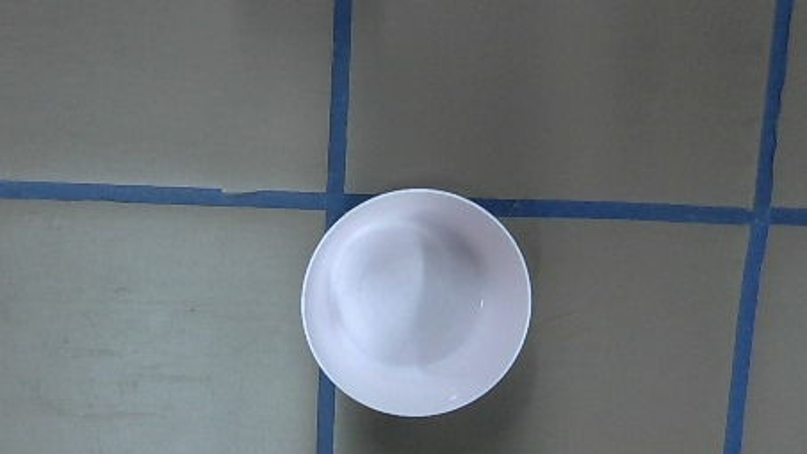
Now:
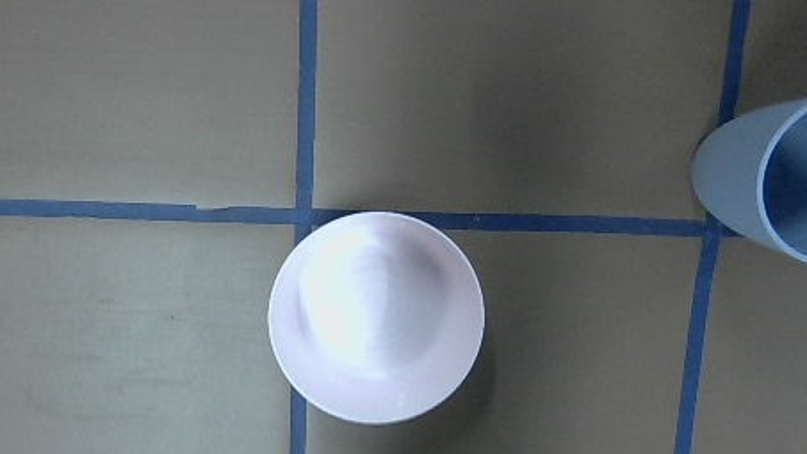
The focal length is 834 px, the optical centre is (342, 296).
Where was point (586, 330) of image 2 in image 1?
[631, 322]
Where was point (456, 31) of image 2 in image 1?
[497, 6]
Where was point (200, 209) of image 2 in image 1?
[226, 193]
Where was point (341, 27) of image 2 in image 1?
[377, 1]
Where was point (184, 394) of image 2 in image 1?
[204, 391]
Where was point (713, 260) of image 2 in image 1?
[762, 249]
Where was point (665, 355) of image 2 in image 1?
[712, 349]
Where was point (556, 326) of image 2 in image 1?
[599, 319]
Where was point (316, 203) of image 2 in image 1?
[348, 188]
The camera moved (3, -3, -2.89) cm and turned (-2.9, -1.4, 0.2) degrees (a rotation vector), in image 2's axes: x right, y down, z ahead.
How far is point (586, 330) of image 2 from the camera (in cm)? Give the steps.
Same point in image 1: (631, 322)
Lens distortion: small
With the camera's turn undone = (631, 322) rotated by (2.9, 1.4, -0.2) degrees = (654, 279)
Shift in x = 654 - 586 = 68 px
Pixels from centre = 654 - 342 = 312 px
Depth = (focal length · move right - pixels from centre · move ahead) / shift = (834 · 3 - 312 · (-2.89)) / 68 = (2502 - (-901.68)) / 68 = 3403.68 / 68 = 50.1 cm
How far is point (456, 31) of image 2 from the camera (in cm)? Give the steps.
Same point in image 1: (497, 6)
Lens distortion: small
With the camera's turn undone = (497, 6) rotated by (2.9, 1.4, -0.2) degrees = (520, -44)
Shift in y = -44 - 31 = -75 px
Pixels from centre = -44 - 296 = -340 px
Depth = (focal length · move down - pixels from centre · move ahead) / shift = (834 · (-3) - (-340) · (-2.89)) / (-75) = (-2502 - 982.6) / (-75) = -3484.6 / (-75) = 46.5 cm
